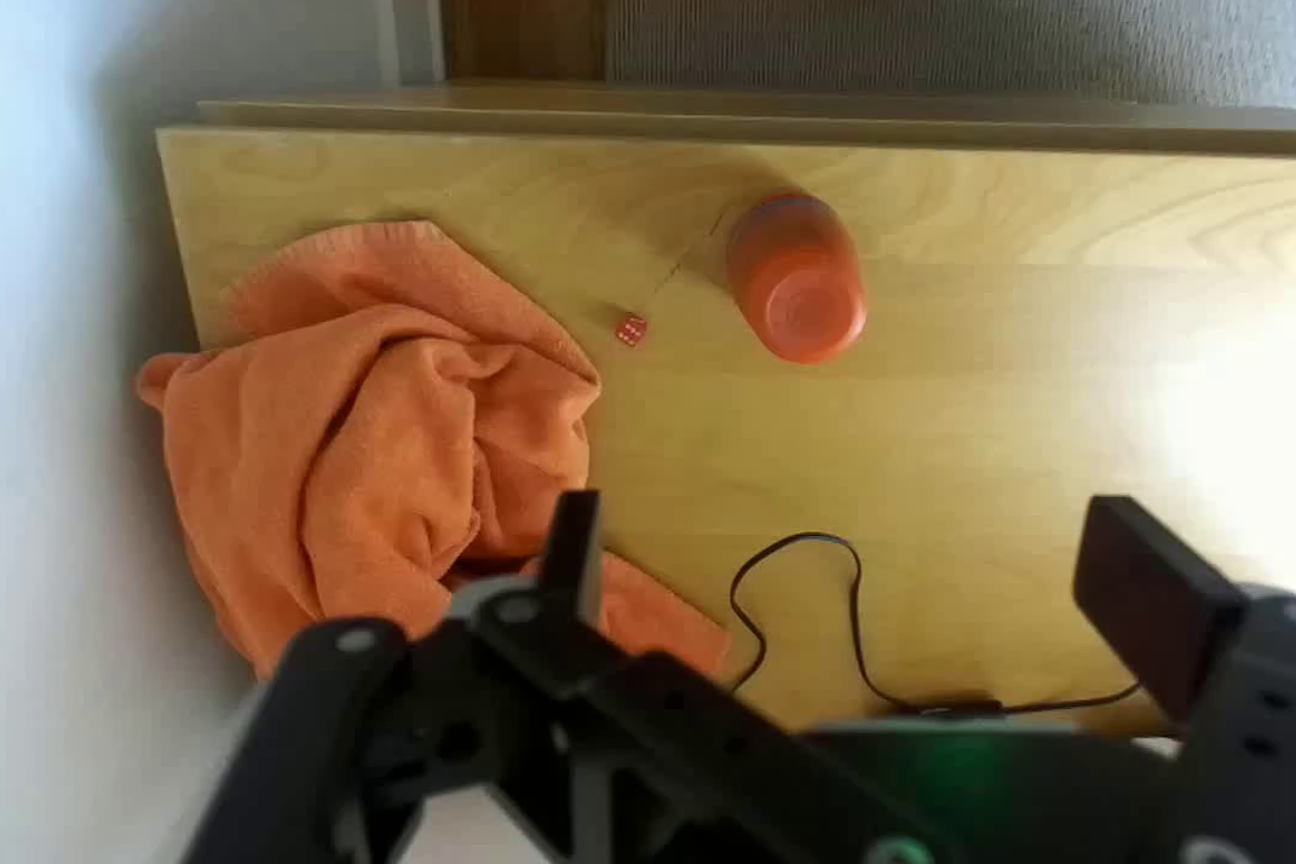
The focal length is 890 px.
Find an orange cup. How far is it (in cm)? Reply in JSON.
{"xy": [795, 278], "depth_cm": 43.8}
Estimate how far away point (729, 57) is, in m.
1.222
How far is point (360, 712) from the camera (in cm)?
9.4
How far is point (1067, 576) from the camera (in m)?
0.639
